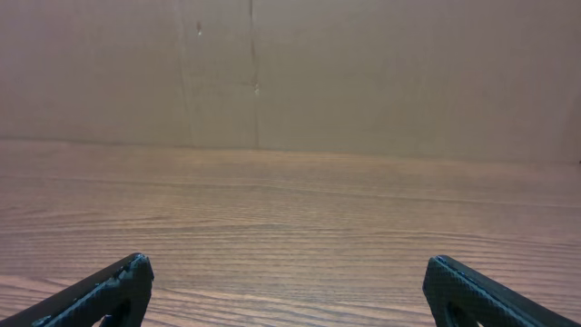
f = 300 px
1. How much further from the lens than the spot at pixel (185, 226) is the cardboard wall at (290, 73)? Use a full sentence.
Measured from the camera, the cardboard wall at (290, 73) sits behind the spot at pixel (185, 226) by 16.2 cm.
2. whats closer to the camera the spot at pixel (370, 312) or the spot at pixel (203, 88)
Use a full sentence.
When the spot at pixel (370, 312) and the spot at pixel (203, 88) are compared by distance to the camera, the closer is the spot at pixel (370, 312).
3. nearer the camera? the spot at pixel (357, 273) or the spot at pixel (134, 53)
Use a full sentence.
Weighing the spot at pixel (357, 273) against the spot at pixel (134, 53) for camera distance, the nearer is the spot at pixel (357, 273).
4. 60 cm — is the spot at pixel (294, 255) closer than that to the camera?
Yes.
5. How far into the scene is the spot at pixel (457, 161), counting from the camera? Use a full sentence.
In this image, the depth of the spot at pixel (457, 161) is roughly 59.3 cm.
